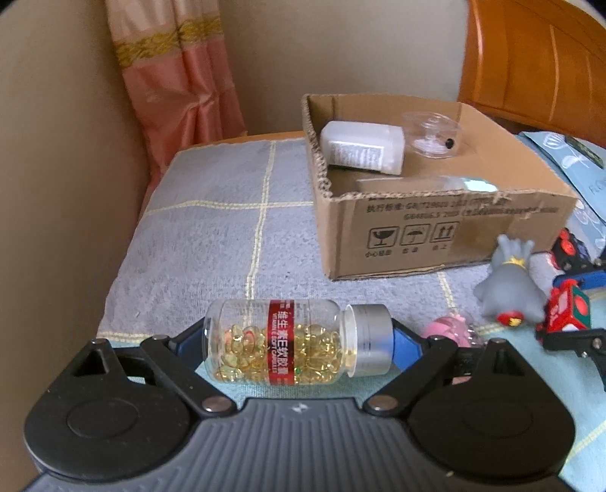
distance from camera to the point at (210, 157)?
~35.7cm
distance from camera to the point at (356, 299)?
~20.4cm
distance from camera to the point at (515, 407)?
~4.5cm
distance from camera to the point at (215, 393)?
~6.3cm
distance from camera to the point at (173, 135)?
~54.8cm
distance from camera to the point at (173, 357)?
~8.2cm
